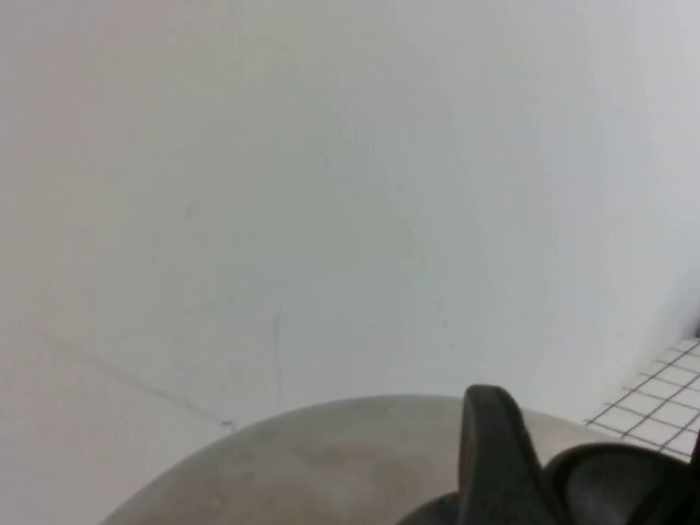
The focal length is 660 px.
[request] How far are the surface at (508, 319) and the surface at (606, 247) from each other?
[reply] 160 millimetres
[request] Calculate the distance from the surface at (100, 288) to the surface at (196, 403).
[reply] 89 millimetres
[request] The surface at (606, 247) or the surface at (508, 319), farther from camera?
[reply] The surface at (606, 247)
[request] How far away from the viewer does the surface at (196, 403) sit?
[reply] 364 millimetres
[request] Find the distance between the surface at (287, 341) and the camera.
[reply] 397 millimetres
[request] Which is the more distant of the surface at (100, 288) and the surface at (421, 365)?
[reply] The surface at (421, 365)
[request] What's the camera's distance to the surface at (352, 329)?
[reply] 433 millimetres
